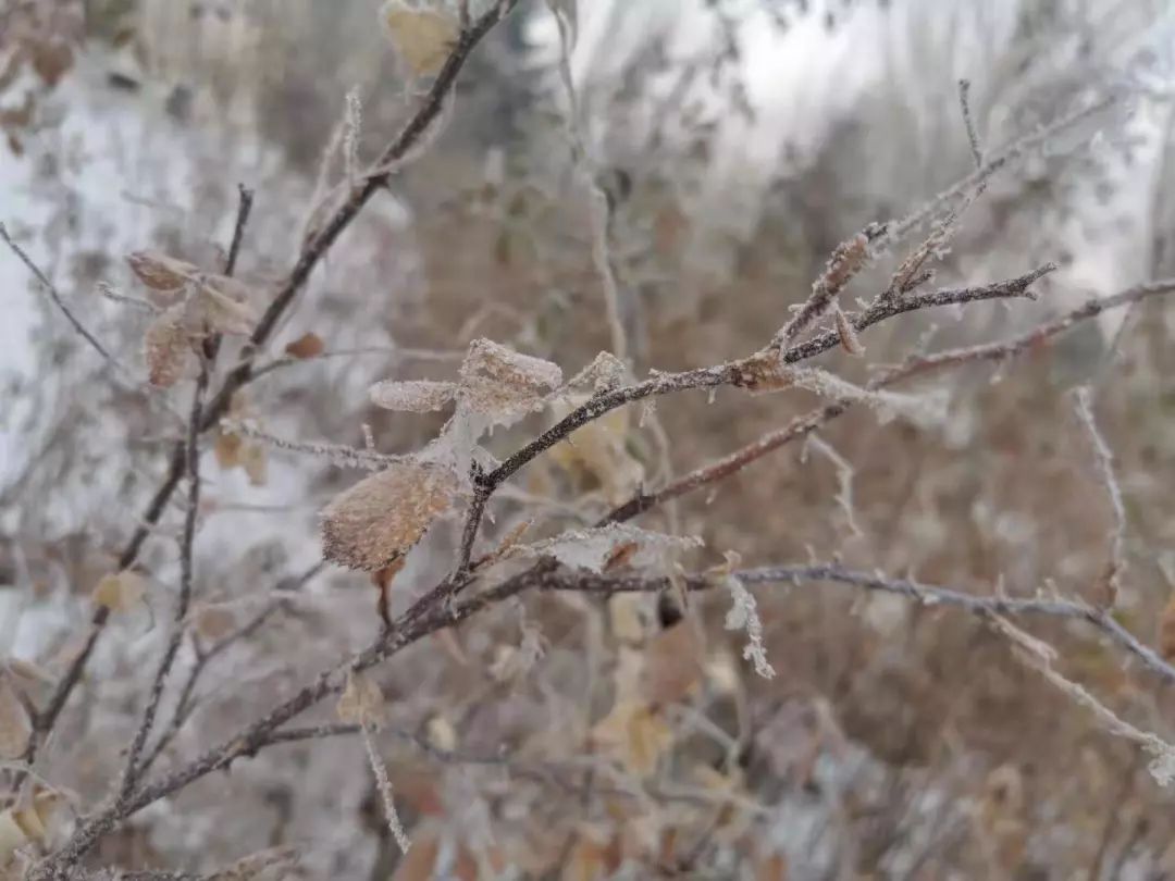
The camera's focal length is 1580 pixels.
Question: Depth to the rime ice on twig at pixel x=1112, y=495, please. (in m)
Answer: I'd estimate 0.284 m.

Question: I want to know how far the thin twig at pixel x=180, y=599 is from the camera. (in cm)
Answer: 30.1 cm or so.

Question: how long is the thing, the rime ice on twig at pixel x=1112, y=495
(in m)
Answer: I'd put the rime ice on twig at pixel x=1112, y=495 at 0.040 m.

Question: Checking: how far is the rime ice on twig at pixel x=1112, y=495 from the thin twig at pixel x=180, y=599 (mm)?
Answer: That's roughly 174 mm.

